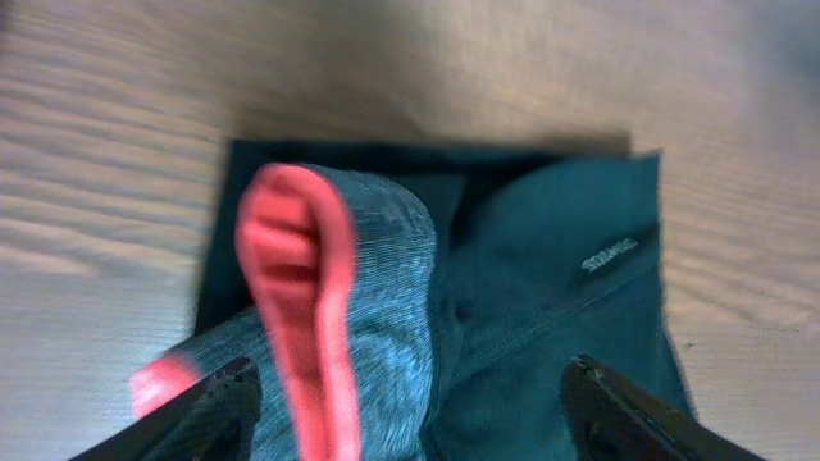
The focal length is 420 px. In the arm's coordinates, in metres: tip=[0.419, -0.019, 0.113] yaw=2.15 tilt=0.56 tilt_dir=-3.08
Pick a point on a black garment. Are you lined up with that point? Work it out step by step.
Black garment: at (545, 295)
Going straight down, the gripper lands at: (338, 302)
Offset right in the image ≈ 0.115 m
Offset up in the image ≈ 0.002 m
Image right, in the arm's axes = (cos(yaw), sin(yaw)) = (cos(2.15), sin(2.15)) = (-0.547, 0.837)
Image up, in the arm's axes = (-sin(yaw), cos(yaw)) = (-0.837, -0.547)
Move = offset right × image right + offset up × image up = 0.115 × (-0.547, 0.837) + 0.002 × (-0.837, -0.547) = (-0.065, 0.095) m
Goal = tip + move = (0.419, -0.019) + (-0.065, 0.095) = (0.354, 0.076) m
Distance to move = √((-0.065)² + 0.095²) = 0.115 m
Lined up (within 0.02 m)? 0.115 ≥ 0.02, so no
